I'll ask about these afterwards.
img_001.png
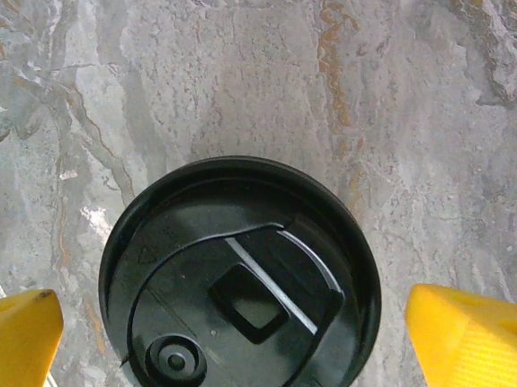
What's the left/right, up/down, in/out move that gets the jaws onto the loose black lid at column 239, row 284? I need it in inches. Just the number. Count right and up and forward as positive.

(+0.0, +0.1, +0.2)

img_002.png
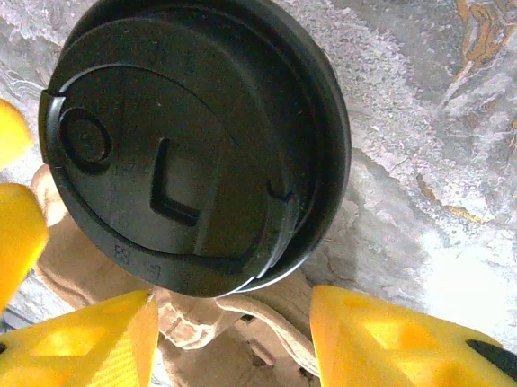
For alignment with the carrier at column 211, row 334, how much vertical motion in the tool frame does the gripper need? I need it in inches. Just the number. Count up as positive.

-3.3

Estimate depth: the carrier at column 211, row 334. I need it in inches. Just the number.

7.2

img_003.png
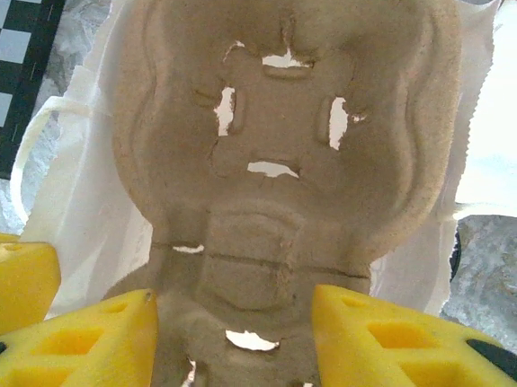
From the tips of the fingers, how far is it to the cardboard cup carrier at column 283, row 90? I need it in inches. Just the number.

2.7

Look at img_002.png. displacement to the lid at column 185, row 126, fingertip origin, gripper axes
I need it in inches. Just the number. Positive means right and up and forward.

(-0.4, +1.9, +0.1)

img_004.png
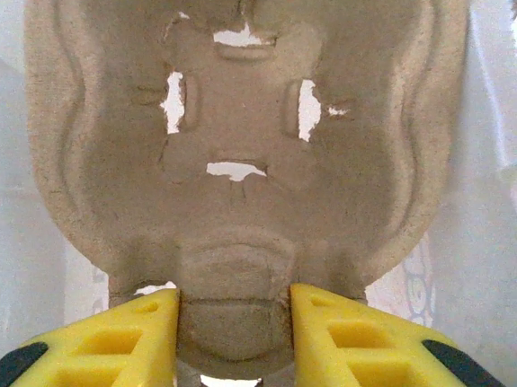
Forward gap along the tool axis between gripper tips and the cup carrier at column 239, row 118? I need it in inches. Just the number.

1.4

